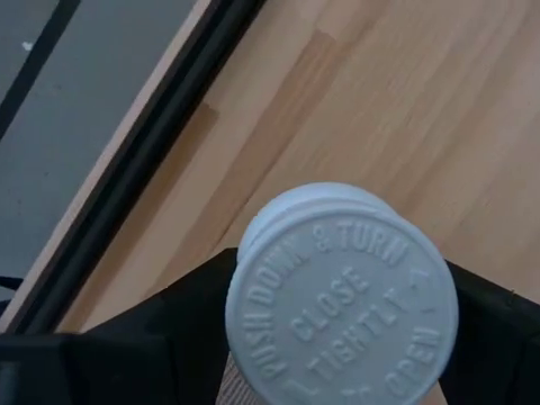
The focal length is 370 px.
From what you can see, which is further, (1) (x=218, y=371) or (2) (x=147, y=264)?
(2) (x=147, y=264)

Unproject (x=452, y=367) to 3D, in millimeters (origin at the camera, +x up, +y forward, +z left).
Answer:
(-37, 77, -40)

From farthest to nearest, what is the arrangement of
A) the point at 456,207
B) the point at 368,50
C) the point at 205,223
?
the point at 205,223
the point at 368,50
the point at 456,207

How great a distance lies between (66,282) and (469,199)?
0.240 metres

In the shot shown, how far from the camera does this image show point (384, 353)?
2.69 inches

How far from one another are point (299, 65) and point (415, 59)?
0.203 feet

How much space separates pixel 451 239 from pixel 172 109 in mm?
165

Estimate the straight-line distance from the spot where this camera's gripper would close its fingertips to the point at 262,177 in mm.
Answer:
103

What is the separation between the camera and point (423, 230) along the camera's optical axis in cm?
16.3

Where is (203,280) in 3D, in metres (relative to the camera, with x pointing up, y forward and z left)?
(-0.017, 0.082, 0.015)

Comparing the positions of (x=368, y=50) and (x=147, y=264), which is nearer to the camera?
(x=368, y=50)

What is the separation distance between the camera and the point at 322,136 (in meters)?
0.187

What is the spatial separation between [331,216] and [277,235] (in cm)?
1.1

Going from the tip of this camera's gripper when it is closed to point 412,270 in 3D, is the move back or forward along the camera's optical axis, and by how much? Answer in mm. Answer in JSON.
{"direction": "back", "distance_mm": 41}

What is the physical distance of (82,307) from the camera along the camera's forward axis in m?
0.247

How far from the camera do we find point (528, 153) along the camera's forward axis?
0.152m

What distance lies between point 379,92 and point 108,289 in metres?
0.204

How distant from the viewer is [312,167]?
0.187 metres

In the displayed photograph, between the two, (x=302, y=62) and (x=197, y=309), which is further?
(x=302, y=62)

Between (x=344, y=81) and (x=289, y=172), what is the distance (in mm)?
55

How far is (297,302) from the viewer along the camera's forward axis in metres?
0.070

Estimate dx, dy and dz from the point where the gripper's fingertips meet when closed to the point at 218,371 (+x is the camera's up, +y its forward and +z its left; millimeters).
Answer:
(-20, -23, 30)

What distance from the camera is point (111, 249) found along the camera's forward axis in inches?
9.36

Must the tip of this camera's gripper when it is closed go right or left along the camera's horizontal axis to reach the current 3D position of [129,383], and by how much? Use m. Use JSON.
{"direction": "left", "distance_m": 0.036}

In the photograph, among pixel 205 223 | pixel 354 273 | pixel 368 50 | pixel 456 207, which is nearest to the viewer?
pixel 354 273

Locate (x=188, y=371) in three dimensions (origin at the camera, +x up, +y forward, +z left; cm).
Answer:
(-3.1, 6.7, 1.5)

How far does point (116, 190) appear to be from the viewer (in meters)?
0.226
